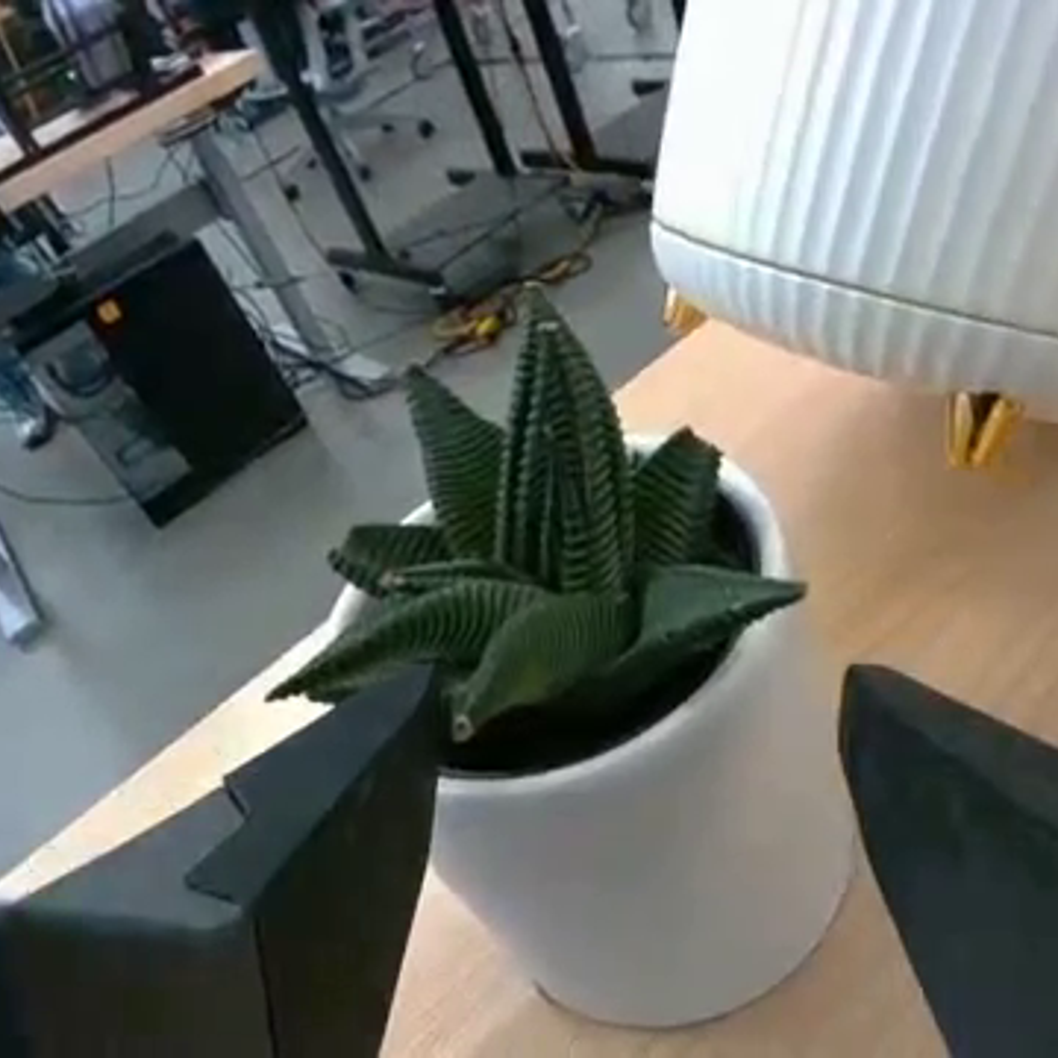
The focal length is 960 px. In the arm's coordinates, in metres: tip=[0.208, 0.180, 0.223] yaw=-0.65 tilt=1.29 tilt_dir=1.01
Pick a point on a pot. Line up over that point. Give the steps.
Pot: pixel (648, 865)
Going straight down, the gripper lands at: (766, 1039)
Gap right in the image ≈ -0.008 m
Gap up in the image ≈ 0.005 m
Image right, in the arm's axes = (cos(yaw), sin(yaw)) = (cos(-0.65), sin(-0.65)) = (0.796, -0.605)
Image up, in the arm's axes = (-sin(yaw), cos(yaw)) = (0.605, 0.796)
Move = gap right × image right + gap up × image up = -0.008 × (0.796, -0.605) + 0.005 × (0.605, 0.796) = (-0.003, 0.009) m
Target = tip + move = (0.208, 0.180) + (-0.003, 0.009) = (0.205, 0.189) m
Length of the move = √((-0.003)² + 0.009²) = 0.009 m
Lined up before the move (within 0.02 m)? 0.009 < 0.02, so yes
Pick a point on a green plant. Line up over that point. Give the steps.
Green plant: pixel (556, 592)
Going straight down, the gripper lands at: (766, 1039)
Gap right in the image ≈ -0.010 m
Gap up in the image ≈ 0.023 m
Image right, in the arm's axes = (cos(yaw), sin(yaw)) = (cos(-0.65), sin(-0.65)) = (0.796, -0.605)
Image up, in the arm's axes = (-sin(yaw), cos(yaw)) = (0.605, 0.796)
Move = gap right × image right + gap up × image up = -0.010 × (0.796, -0.605) + 0.023 × (0.605, 0.796) = (0.006, 0.024) m
Target = tip + move = (0.208, 0.180) + (0.006, 0.024) = (0.214, 0.204) m
Length of the move = √(0.006² + 0.024²) = 0.025 m
Lined up before the move (within 0.02 m)? 0.025 ≥ 0.02, so no
